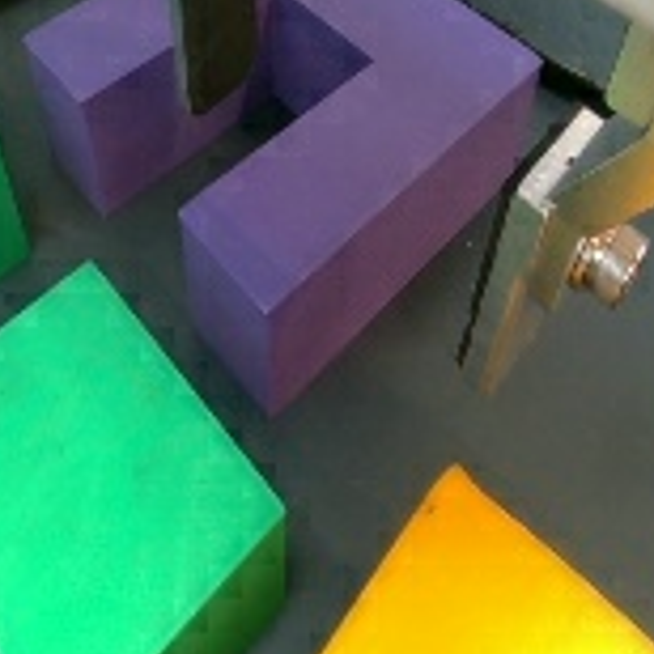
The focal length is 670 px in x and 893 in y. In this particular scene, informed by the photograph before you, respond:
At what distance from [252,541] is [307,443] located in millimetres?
45

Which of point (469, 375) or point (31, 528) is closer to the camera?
point (31, 528)

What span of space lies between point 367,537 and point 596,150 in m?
0.074

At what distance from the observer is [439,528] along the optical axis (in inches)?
4.09

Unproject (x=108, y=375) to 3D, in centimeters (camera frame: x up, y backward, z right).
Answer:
(-0.7, -12.3, -4.1)

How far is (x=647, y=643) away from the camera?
0.318 feet

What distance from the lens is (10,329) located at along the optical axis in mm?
127

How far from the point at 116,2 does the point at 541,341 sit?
134mm

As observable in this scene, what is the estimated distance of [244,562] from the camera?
0.108 meters

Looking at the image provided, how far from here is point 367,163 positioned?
6.12 inches

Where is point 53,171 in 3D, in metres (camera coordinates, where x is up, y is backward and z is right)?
(0.034, -0.193, -0.081)

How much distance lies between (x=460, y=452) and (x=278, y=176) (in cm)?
6.3

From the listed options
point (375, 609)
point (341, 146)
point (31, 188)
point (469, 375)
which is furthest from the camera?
point (31, 188)

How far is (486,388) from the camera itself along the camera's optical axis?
13.5cm

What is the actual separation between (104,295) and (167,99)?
0.066 m

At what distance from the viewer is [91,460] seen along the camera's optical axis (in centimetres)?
11.4

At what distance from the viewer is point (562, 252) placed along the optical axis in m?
0.110

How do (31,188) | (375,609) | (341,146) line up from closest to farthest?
(375,609) → (341,146) → (31,188)

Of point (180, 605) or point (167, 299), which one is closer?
point (180, 605)

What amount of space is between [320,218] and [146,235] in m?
0.060

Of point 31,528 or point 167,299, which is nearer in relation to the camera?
point 31,528

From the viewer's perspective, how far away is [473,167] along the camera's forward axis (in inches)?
6.94

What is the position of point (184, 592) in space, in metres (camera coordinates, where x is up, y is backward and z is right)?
(-0.032, -0.104, -0.023)
